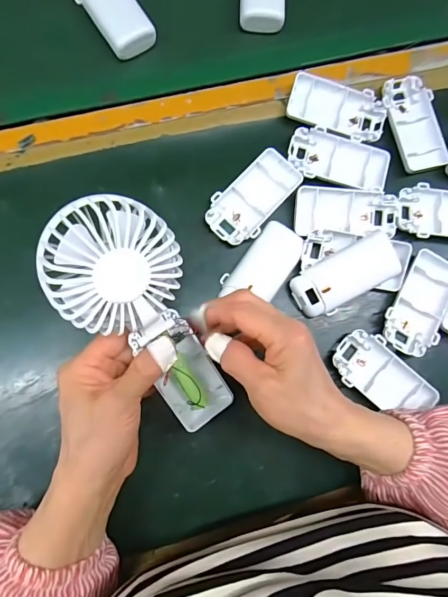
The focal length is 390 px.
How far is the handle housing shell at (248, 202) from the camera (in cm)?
36.2
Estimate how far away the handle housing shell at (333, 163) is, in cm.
36.8
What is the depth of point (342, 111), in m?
0.362
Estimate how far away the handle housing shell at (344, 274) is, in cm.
34.3
